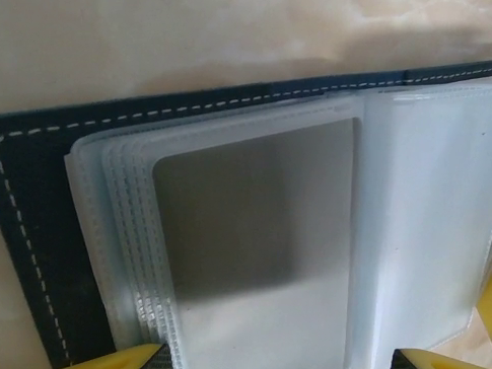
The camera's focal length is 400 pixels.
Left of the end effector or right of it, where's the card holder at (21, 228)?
left
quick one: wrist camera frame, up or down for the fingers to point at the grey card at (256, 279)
up
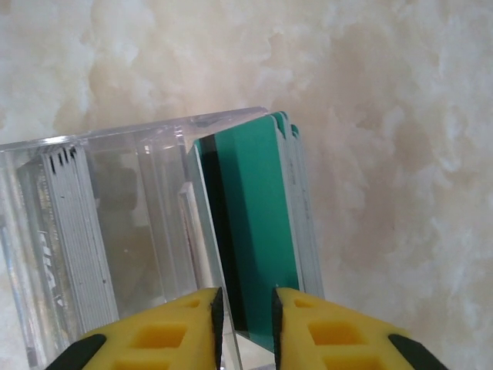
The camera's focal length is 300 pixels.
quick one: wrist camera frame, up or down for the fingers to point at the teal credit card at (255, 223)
up
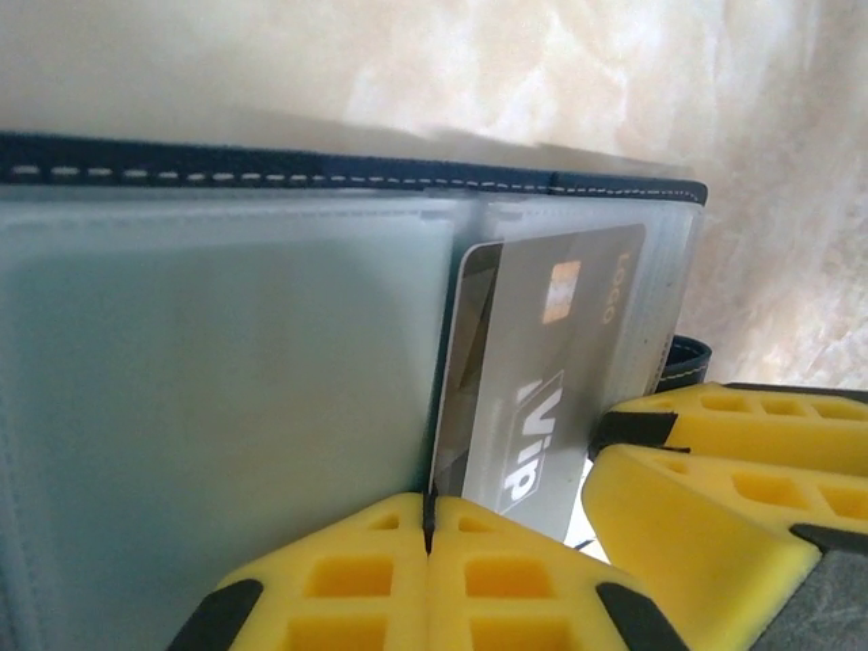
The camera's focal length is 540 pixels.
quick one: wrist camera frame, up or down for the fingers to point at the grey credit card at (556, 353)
up
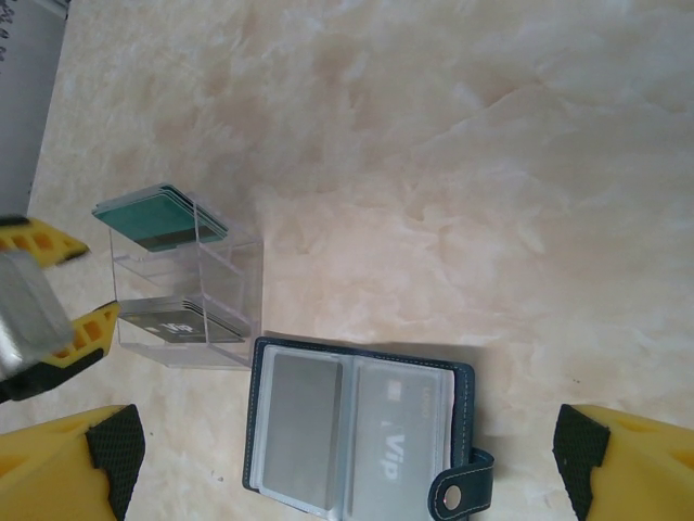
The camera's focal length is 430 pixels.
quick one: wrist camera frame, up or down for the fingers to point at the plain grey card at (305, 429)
down
